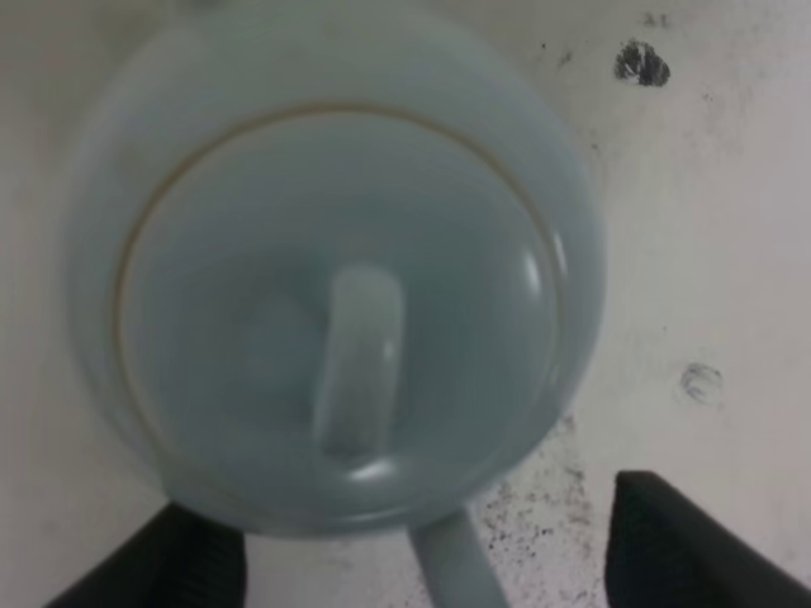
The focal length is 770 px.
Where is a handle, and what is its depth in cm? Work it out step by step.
Location: (458, 573)
Edge pixels: (426, 581), (486, 557)
Span in pixels = √((486 − 426)² + (581 − 557)²) = 65 px
Real span ≈ 1.6 cm
Depth = focal length × real span ÷ span in pixels = 770 × 1.6 ÷ 65 = 19.0 cm
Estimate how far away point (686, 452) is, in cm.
18.6
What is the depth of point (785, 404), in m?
0.185
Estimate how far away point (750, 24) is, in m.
0.154
